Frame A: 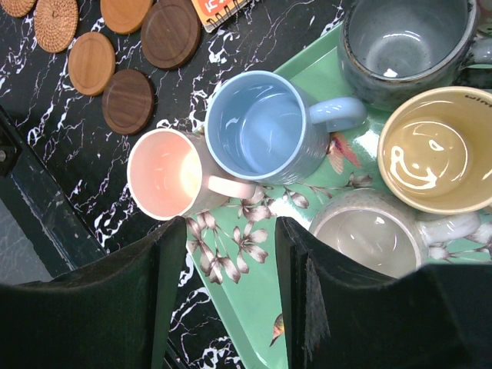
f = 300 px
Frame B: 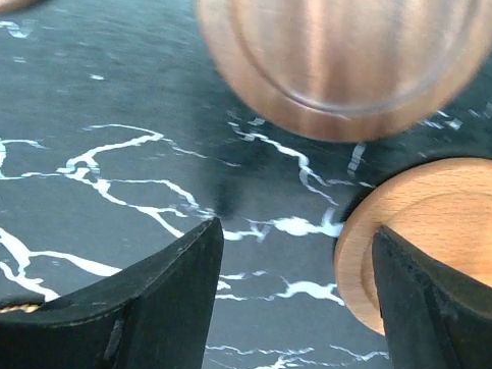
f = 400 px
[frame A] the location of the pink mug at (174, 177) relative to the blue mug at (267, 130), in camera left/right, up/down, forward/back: 10.7 centimeters to the left, 5.1 centimeters down and 2.5 centimeters forward
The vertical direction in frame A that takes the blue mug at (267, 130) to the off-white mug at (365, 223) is down.
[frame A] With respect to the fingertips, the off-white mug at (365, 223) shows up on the right side of the frame.
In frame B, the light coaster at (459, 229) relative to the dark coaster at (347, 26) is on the right.
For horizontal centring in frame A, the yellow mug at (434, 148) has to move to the left.
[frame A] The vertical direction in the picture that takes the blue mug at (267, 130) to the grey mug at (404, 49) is up.
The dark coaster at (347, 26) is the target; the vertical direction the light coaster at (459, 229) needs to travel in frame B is up.
